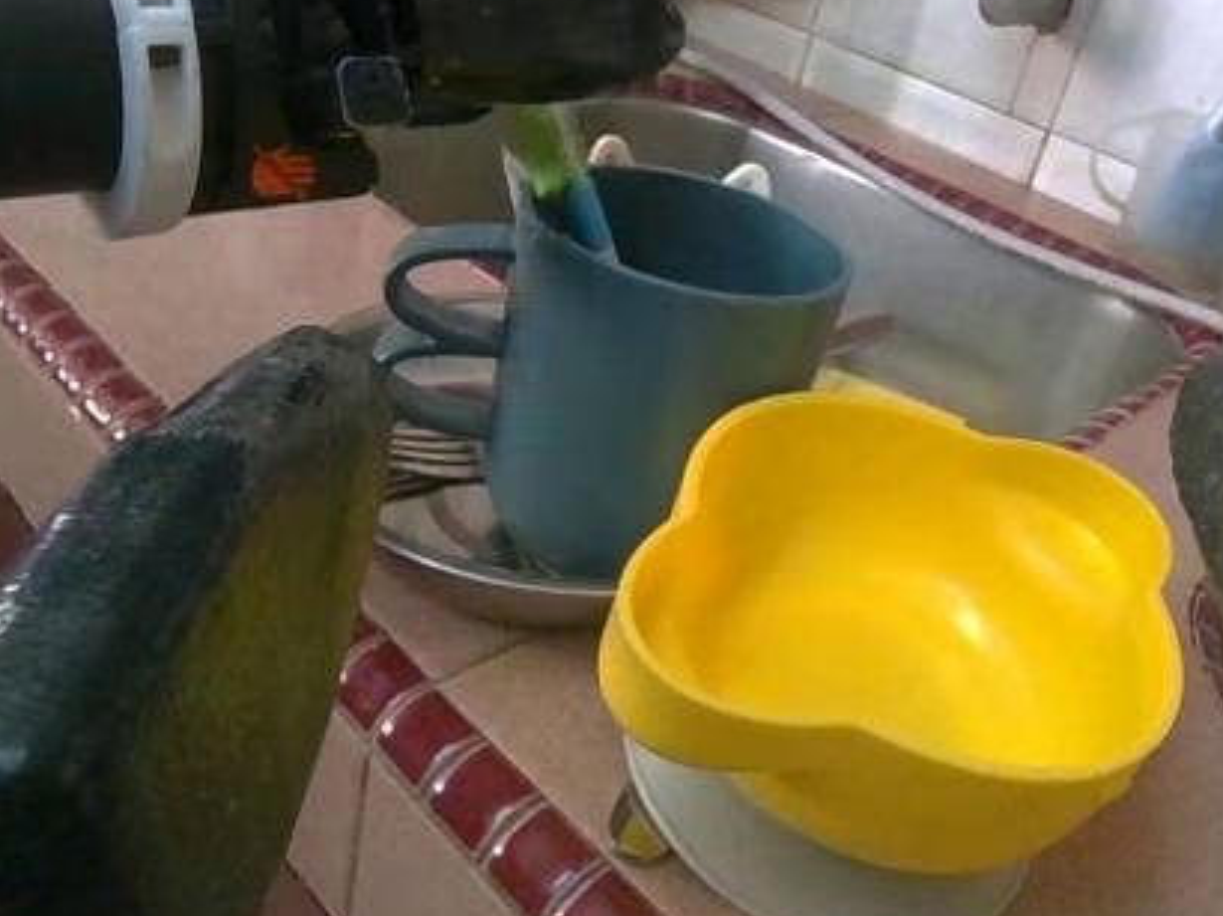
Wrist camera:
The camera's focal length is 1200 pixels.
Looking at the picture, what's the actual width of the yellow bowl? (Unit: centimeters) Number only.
10.2

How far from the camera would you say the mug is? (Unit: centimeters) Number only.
27.1

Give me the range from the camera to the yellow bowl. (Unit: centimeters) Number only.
28.3

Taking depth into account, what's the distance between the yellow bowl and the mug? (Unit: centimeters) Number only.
8.8

